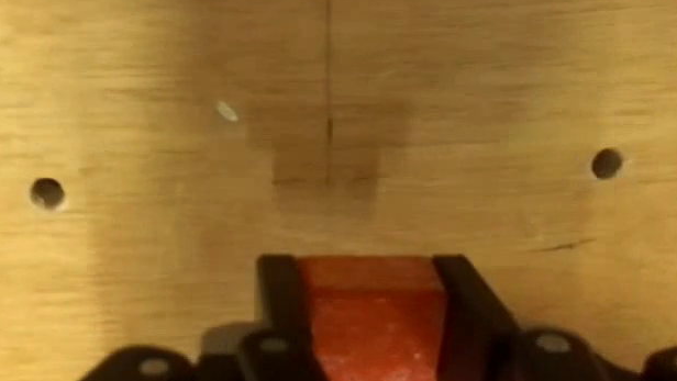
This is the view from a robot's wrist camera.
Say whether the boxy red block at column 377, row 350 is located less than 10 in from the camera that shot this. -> Yep.
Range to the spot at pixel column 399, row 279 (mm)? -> About 158 mm.
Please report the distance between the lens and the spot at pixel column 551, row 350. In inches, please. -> About 5.1 in.
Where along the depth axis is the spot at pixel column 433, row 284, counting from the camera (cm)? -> About 15.7 cm.
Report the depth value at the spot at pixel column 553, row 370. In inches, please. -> About 4.8 in.
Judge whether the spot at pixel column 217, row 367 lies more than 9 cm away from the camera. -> Yep.
